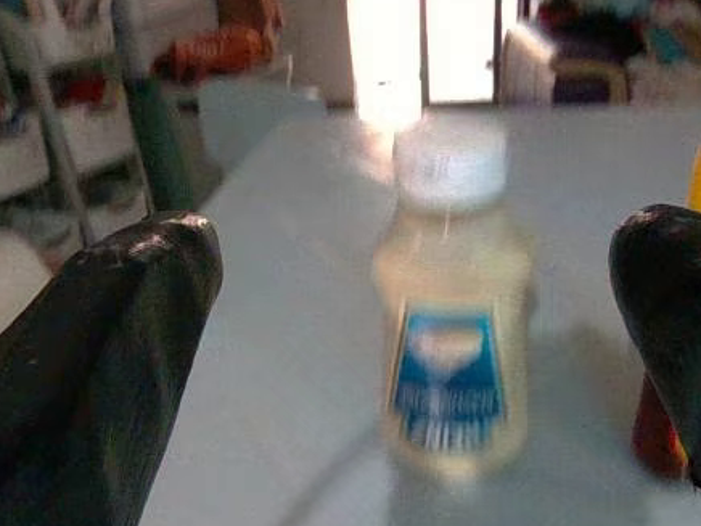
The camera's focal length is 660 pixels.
Q1. Can you tell me whether the bottle at column 454, row 264 or the white nozzle cap at column 449, row 161 is smaller in real life?
A1. the white nozzle cap

Q2. Using the wrist camera's axes, express the position of the white nozzle cap at column 449, row 161 relative to the bottle at column 454, row 264 as left/right, up/down and forward/back distances.
A2. left by 3 mm, up by 35 mm, back by 14 mm

